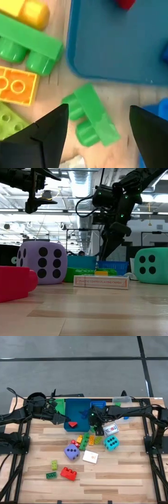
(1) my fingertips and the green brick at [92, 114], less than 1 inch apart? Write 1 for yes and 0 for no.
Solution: 0
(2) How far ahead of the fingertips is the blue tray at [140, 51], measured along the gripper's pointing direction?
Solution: 3.7 inches.
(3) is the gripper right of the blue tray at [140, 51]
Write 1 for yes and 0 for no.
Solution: 0
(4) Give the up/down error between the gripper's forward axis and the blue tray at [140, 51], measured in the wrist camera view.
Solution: Up: 1.1 inches.
